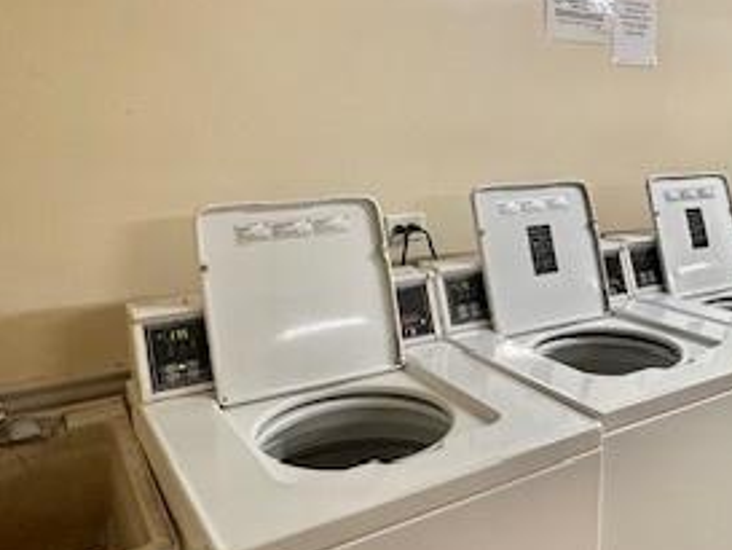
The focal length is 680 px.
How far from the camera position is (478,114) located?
1.88 meters

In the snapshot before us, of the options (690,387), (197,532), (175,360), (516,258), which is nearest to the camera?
(197,532)

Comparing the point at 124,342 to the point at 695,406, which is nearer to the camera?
the point at 695,406

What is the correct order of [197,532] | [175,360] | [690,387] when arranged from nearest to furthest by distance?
[197,532], [690,387], [175,360]

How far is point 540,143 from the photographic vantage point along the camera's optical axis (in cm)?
198

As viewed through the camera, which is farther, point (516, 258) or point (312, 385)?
point (516, 258)

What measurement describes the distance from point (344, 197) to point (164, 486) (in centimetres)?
67

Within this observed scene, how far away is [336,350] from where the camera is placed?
145cm

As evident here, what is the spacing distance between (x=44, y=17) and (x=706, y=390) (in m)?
1.45

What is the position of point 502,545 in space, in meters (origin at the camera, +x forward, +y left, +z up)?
(1.03, -0.22, -0.41)

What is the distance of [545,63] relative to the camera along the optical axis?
1.94 metres

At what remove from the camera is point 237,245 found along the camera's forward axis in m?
1.45

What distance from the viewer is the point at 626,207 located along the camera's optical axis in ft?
7.08

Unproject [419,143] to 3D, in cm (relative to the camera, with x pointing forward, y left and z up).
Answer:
(182, -16, 35)

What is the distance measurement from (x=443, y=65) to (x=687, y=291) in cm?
96

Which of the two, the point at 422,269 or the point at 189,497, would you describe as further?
the point at 422,269

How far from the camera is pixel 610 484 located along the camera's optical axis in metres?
1.14

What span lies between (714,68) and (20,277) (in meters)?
2.17

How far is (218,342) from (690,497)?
37.4 inches

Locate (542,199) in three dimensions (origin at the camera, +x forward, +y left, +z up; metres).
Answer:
(1.75, -0.48, 0.20)

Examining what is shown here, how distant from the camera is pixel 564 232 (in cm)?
174

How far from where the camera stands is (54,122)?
4.89 ft

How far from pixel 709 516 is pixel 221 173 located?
4.19 feet
